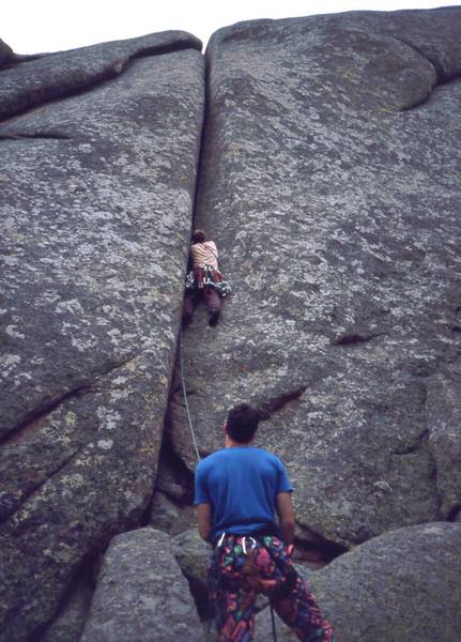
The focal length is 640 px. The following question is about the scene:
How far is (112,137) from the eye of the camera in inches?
522

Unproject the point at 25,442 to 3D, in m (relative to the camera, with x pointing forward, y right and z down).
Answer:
(7.95, -2.57, 1.52)

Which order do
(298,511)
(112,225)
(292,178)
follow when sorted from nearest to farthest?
(298,511), (112,225), (292,178)

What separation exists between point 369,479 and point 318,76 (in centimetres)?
1180

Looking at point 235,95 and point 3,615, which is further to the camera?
point 235,95

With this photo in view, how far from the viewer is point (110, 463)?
817cm

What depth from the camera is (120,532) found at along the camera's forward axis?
7.90 metres

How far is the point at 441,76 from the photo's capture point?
1911 cm

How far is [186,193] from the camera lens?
12.8m

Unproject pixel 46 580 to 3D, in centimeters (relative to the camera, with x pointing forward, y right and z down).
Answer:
(725, -210, 295)

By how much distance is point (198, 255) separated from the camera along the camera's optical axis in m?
11.8

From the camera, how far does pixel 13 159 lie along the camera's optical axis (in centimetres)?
1216

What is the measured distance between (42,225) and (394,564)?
24.7 ft

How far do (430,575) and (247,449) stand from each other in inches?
112

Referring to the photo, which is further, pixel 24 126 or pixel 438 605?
pixel 24 126

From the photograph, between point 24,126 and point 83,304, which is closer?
point 83,304

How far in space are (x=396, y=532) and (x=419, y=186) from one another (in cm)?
895

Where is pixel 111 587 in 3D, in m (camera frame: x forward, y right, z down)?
(6.79, -1.27, 2.85)

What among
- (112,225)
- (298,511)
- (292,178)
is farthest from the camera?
(292,178)

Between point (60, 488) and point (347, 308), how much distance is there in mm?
5672

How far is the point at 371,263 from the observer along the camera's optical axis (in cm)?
1192

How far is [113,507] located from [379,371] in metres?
4.64

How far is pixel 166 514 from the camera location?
8688 millimetres
